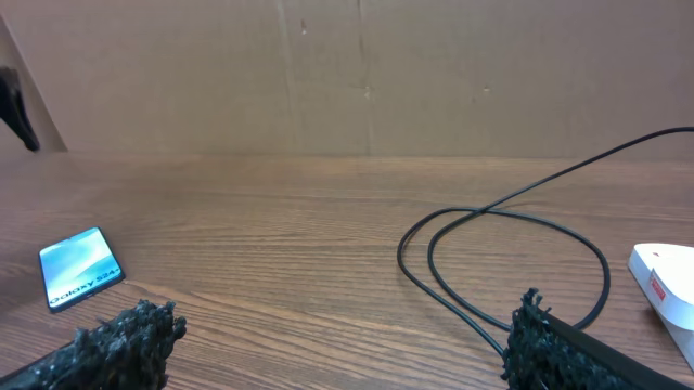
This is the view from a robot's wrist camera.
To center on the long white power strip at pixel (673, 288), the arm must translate right.
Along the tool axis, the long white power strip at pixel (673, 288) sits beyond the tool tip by 0.129 meters.
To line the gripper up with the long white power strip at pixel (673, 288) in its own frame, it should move 0.235 meters right and 0.094 meters down.
